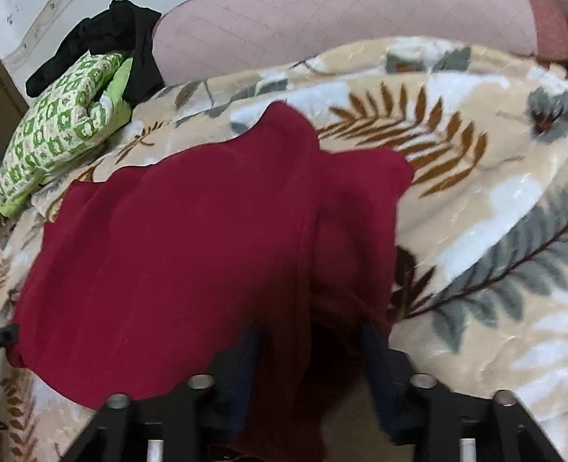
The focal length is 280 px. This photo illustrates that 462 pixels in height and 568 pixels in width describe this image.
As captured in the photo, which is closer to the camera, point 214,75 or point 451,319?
point 451,319

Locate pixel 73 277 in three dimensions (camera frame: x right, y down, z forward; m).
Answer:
(-0.178, 0.034, 0.188)

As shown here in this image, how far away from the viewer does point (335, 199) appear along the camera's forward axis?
0.503ft

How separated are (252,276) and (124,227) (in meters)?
0.137

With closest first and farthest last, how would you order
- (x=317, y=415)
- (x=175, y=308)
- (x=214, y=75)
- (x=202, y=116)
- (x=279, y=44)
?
(x=317, y=415) → (x=175, y=308) → (x=202, y=116) → (x=279, y=44) → (x=214, y=75)

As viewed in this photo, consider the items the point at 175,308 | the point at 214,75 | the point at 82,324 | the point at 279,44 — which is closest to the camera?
the point at 175,308

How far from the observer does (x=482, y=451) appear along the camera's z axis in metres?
0.048

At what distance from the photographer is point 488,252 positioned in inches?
5.34

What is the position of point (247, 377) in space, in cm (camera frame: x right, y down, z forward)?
(-1.3, 4.9, 8.6)

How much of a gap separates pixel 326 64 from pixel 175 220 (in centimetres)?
27.8

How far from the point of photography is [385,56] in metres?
0.294

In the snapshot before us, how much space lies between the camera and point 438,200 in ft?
0.561

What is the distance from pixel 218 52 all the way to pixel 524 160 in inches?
16.79

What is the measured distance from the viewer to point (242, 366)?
8.7 cm

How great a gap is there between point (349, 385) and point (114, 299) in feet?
0.522

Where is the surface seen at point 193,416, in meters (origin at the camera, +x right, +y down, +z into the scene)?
(-0.025, 0.049, 0.062)

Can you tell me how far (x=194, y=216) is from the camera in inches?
7.03

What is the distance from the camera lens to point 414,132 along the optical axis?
0.224 m

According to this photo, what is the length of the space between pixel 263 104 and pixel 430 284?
24.2cm

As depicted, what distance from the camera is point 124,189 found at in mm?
243

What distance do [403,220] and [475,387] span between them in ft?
0.364

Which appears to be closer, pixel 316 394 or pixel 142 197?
pixel 316 394

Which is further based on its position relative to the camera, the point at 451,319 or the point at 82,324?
the point at 82,324
